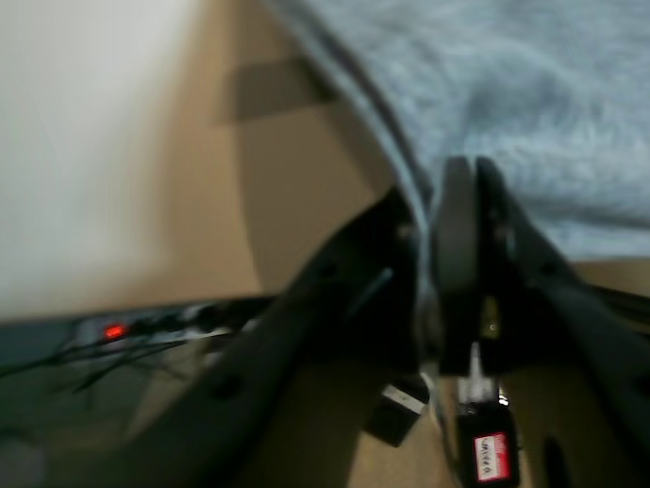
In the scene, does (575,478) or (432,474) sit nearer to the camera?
(575,478)

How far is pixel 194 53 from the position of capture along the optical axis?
0.475 feet

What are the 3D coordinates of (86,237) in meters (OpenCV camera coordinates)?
(-0.059, -0.002, 0.147)

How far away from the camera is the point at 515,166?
13.7 centimetres

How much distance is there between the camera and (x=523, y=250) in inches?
3.41

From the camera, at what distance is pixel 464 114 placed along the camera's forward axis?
0.131 m

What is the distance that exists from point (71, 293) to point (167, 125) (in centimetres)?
4.9

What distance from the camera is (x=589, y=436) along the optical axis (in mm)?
62

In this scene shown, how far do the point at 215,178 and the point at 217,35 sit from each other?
0.126 feet

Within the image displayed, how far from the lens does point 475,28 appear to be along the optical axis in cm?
13.7

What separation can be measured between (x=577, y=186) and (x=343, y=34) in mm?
80

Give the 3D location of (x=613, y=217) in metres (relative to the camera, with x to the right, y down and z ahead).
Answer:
(0.089, -0.008, 0.144)

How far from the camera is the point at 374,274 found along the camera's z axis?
9.0cm

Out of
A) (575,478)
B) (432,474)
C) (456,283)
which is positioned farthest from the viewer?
(432,474)

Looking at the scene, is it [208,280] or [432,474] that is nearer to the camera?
[208,280]

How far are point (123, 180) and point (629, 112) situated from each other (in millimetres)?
148

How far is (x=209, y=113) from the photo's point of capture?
146mm

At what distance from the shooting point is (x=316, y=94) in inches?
5.69

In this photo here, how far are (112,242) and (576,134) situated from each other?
5.20 inches

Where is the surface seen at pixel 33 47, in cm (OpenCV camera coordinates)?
(-7.0, -4.9, 14.3)

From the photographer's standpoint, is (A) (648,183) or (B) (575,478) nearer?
(B) (575,478)

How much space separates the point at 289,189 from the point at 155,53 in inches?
1.91

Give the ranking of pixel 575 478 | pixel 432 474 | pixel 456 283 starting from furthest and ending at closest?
1. pixel 432 474
2. pixel 456 283
3. pixel 575 478
